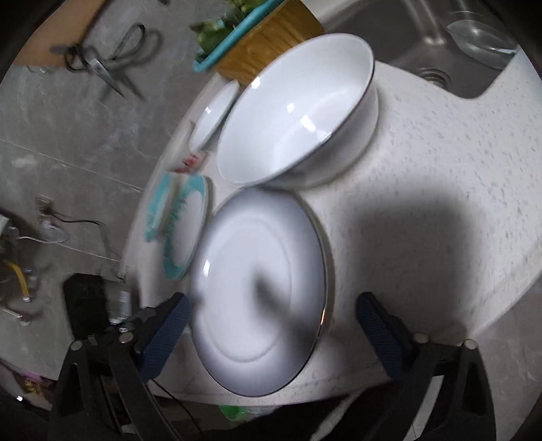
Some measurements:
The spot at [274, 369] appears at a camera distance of 0.137m.
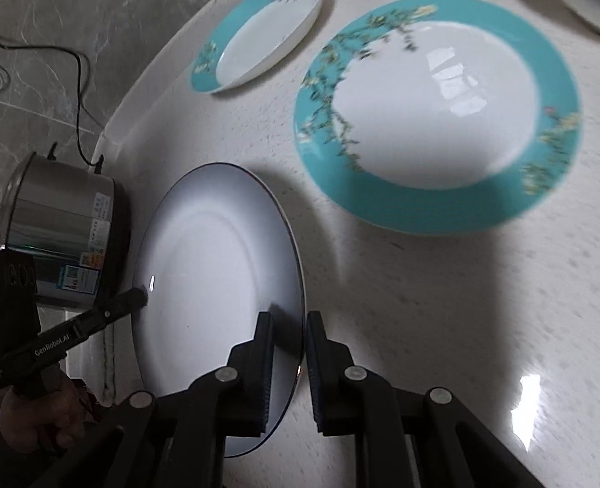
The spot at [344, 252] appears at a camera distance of 0.179m.
